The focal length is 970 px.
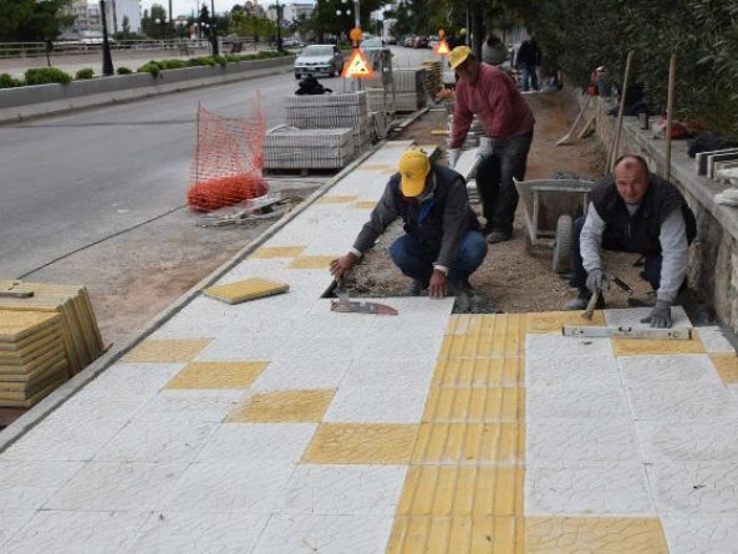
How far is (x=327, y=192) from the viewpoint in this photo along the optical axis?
40.4 ft

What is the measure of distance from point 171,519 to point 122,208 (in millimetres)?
8655

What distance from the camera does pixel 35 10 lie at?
256ft

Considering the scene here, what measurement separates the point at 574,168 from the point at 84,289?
9188 mm

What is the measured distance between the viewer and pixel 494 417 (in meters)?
4.77

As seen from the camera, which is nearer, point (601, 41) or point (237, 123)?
point (601, 41)

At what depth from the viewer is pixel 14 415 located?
5435 mm

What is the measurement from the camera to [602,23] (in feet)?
44.4

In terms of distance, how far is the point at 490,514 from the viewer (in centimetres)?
382

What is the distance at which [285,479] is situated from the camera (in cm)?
425

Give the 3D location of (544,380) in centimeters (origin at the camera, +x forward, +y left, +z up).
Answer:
(521, -94, -55)

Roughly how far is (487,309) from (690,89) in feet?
10.9

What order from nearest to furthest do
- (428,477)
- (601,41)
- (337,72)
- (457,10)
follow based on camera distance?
(428,477)
(601,41)
(457,10)
(337,72)

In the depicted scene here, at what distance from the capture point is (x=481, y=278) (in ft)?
25.7

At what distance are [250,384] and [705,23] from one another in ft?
14.9

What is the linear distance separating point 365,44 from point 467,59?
1713 inches

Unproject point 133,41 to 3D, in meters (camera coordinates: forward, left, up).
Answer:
(77.93, 18.97, 18.97)

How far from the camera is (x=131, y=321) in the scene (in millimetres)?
7272

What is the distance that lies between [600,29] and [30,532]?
39.4 ft

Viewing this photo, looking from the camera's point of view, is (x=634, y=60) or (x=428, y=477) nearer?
(x=428, y=477)

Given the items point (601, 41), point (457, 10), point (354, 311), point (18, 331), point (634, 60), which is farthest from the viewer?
point (457, 10)

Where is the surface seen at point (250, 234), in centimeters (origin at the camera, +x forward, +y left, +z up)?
(1046, 128, 46)

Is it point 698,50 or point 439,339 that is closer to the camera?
point 439,339
